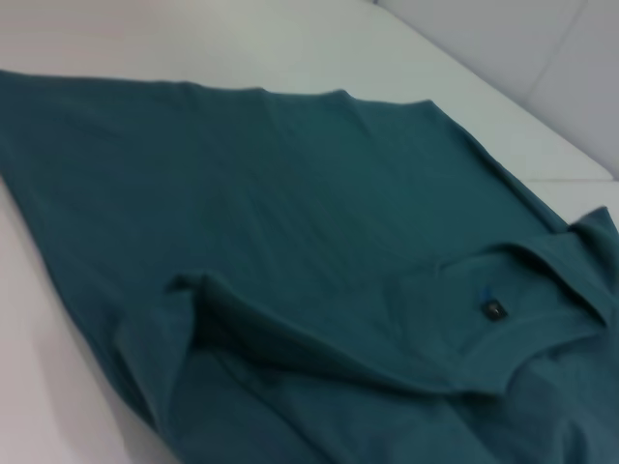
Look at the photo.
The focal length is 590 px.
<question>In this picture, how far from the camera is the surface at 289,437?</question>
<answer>266 millimetres.</answer>
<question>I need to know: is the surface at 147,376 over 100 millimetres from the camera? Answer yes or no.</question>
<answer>Yes.</answer>
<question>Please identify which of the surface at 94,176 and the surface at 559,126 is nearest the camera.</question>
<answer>The surface at 94,176.</answer>
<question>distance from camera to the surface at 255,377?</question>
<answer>287 millimetres.</answer>
